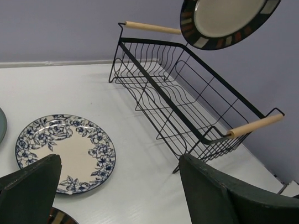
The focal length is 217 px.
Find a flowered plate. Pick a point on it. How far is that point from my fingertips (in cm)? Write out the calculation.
Where the fingertips would meet: pixel (119, 156), depth ~ 14.9 cm
Flowered plate: pixel (66, 153), depth ~ 48.7 cm
Ahead = object depth - fingertip depth = 48.7 - 14.9 = 33.8 cm
Right of the fingertips ~ -13.3 cm
Down from the fingertips ~ 3.0 cm
Distance = sqrt(ahead**2 + right**2 + down**2) = sqrt(33.8**2 + (-13.3)**2 + 3.0**2) = 36.4 cm
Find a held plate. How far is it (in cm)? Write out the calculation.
Pixel: (226, 19)
Opposite edges: (179, 23), (263, 23)
Span in the image = 263 - 179 = 84 px
Actual span ~ 18.1 cm
Depth = focal length * actual span / span in the image = 217 * 18.1 / 84 = 46.8 cm
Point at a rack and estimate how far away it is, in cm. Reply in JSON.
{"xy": [187, 107], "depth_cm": 82.2}
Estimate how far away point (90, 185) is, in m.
0.443
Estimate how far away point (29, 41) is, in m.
0.641
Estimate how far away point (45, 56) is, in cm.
70.7
